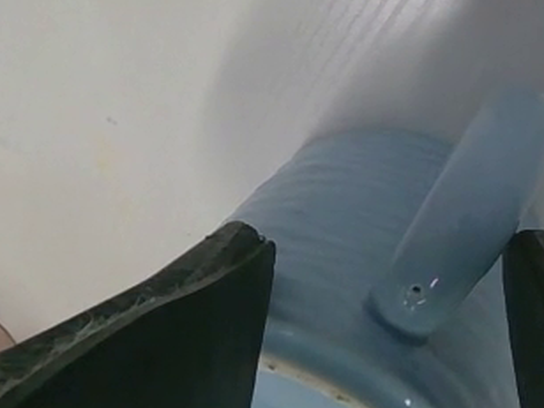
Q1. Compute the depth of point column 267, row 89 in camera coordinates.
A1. Maybe 22.2 cm.

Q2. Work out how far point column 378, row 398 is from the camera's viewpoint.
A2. Around 14.3 cm.

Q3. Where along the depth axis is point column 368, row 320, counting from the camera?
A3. Approximately 15.0 cm.

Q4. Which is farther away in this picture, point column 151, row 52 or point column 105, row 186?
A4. Point column 105, row 186, by depth.

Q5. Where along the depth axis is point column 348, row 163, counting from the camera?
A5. About 20.0 cm.

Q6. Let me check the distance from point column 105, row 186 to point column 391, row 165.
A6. 12.5 cm or so.

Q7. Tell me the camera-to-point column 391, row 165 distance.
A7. About 19.5 cm.

